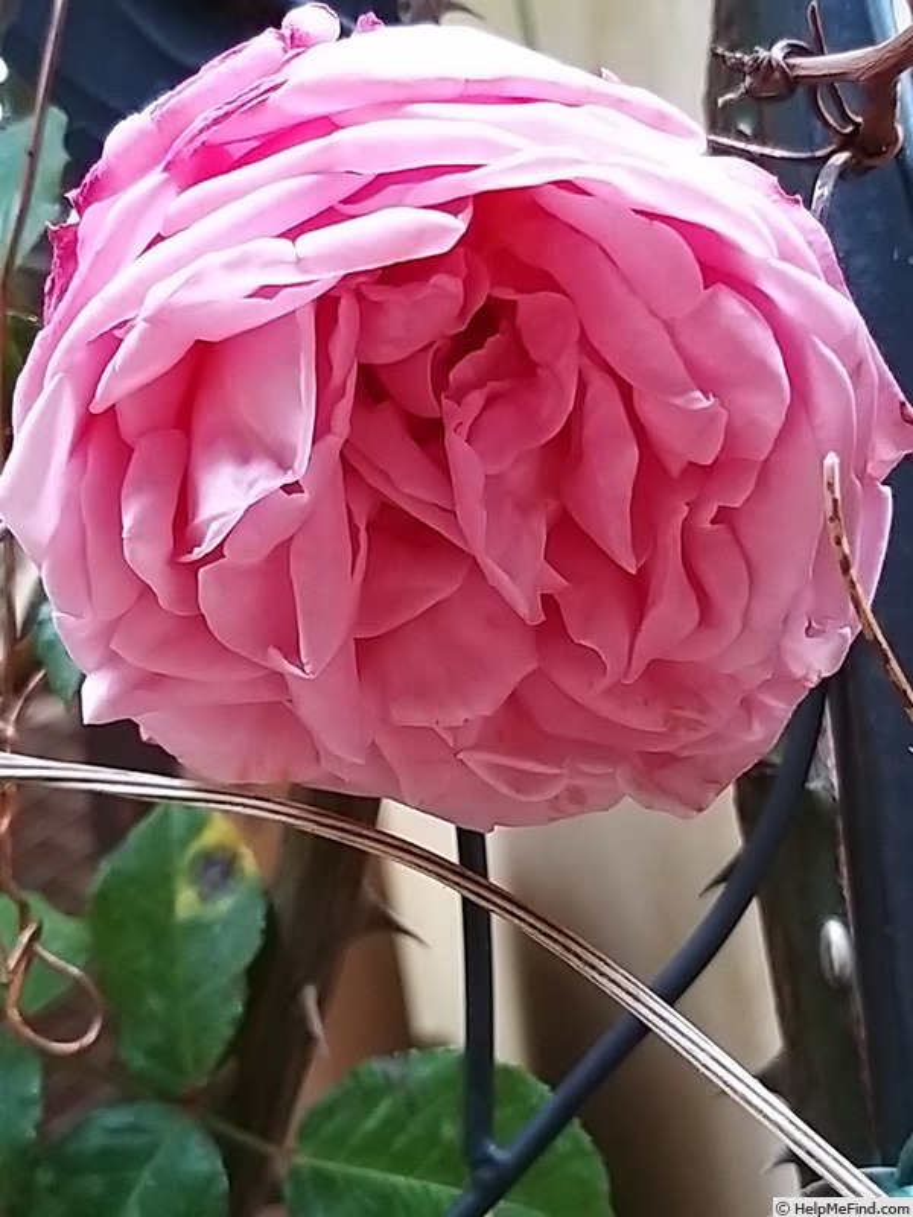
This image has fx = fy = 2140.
What's the range from the camera to the green leaf @ (x=177, y=942)? A rough figure will do. -> 28 centimeters
Point (x=213, y=3) vs point (x=711, y=414): is the first one nearer the camera? -> no
I'd like to know the distance between point (x=213, y=3) and the green leaf @ (x=177, y=942). A rough figure will do. -> 13 centimeters
Please tell me the depth of point (x=466, y=286) as seen from the camera. A rough figure will do. -> 19 centimeters
